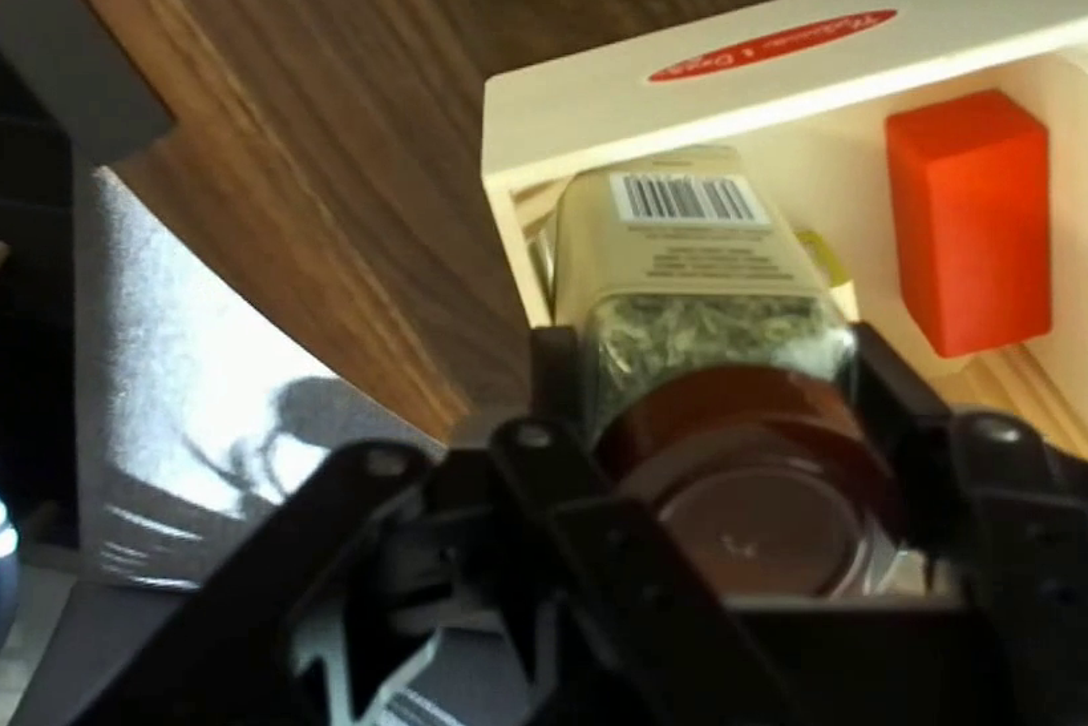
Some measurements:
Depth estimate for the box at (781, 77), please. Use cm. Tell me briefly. The box at (781, 77) sits 20.0 cm from the camera.
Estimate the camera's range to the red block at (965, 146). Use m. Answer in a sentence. The camera sees the red block at (965, 146) at a depth of 0.222 m.
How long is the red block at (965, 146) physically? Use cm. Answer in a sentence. The estimated length of the red block at (965, 146) is 6.2 cm.
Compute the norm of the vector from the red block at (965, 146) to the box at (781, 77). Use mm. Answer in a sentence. Measured point to point, the red block at (965, 146) and the box at (781, 77) are 54 mm apart.
